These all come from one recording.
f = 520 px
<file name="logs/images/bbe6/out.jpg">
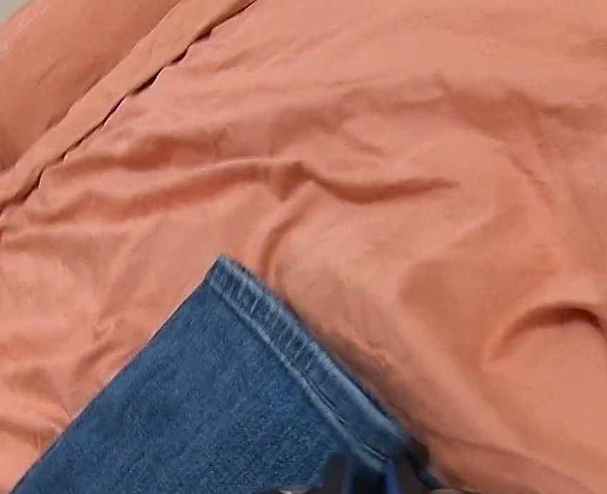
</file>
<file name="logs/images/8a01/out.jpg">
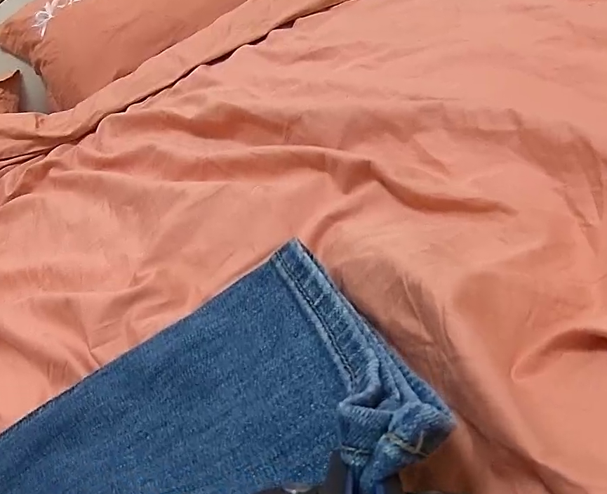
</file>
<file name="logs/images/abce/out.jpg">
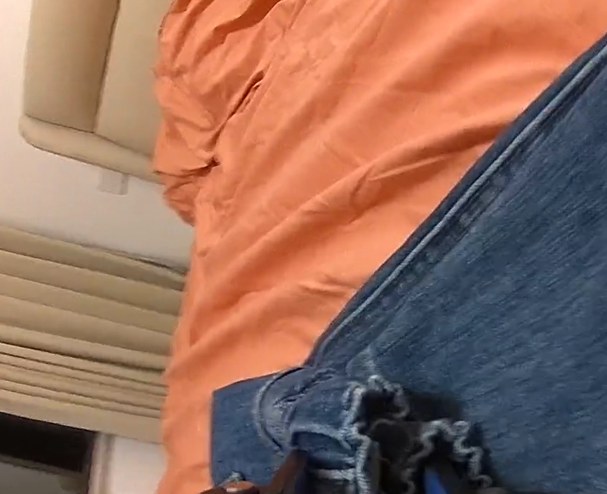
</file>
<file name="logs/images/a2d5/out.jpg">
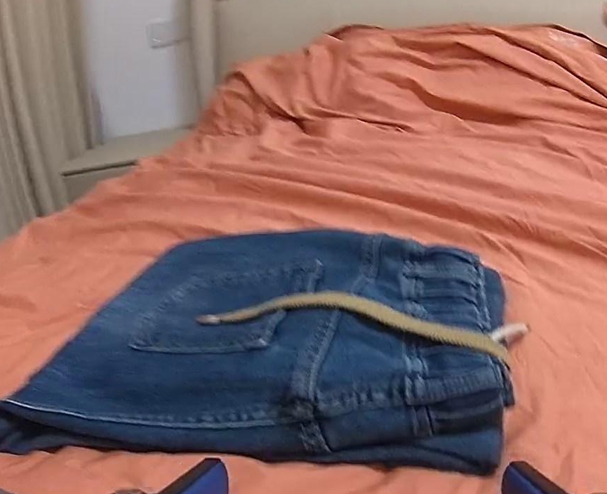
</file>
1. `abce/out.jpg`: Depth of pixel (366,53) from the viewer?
Roughly 30 centimetres.
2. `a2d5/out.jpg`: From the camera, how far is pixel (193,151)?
Pixel (193,151) sits about 104 centimetres away.
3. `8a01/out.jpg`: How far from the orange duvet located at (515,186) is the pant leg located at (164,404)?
Around 20 centimetres.
